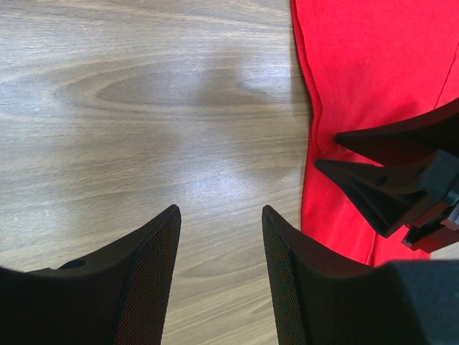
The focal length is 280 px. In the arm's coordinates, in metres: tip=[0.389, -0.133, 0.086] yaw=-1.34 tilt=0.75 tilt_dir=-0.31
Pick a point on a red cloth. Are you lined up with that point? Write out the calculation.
Red cloth: at (378, 59)
Where the gripper would land if lowered vertically: (182, 180)
Offset right in the image ≈ 0.183 m
Offset up in the image ≈ 0.095 m
Image right, in the arm's axes = (cos(yaw), sin(yaw)) = (cos(-1.34), sin(-1.34)) = (0.229, -0.973)
Image up, in the arm's axes = (-sin(yaw), cos(yaw)) = (0.973, 0.229)
Move = offset right × image right + offset up × image up = 0.183 × (0.229, -0.973) + 0.095 × (0.973, 0.229) = (0.134, -0.156) m
Goal = tip + move = (0.389, -0.133) + (0.134, -0.156) = (0.523, -0.289) m
Distance to move = √(0.134² + (-0.156)²) = 0.206 m
Lined up (within 0.02 m)? 0.206 ≥ 0.02, so no
